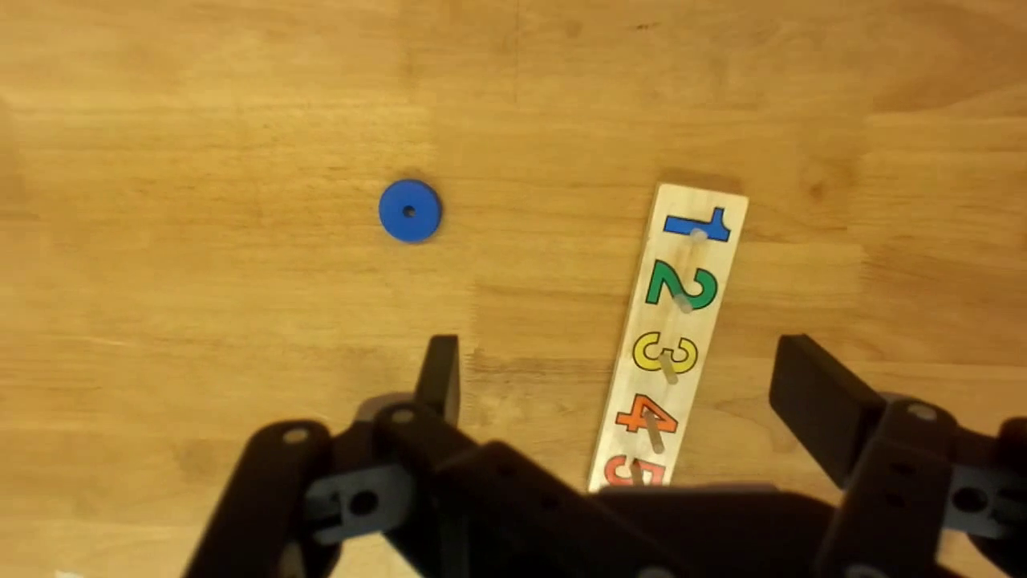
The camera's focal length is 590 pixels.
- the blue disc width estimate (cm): 3.9
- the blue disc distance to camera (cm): 36.6
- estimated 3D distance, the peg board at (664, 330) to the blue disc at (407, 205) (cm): 18.0
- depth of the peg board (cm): 37.6
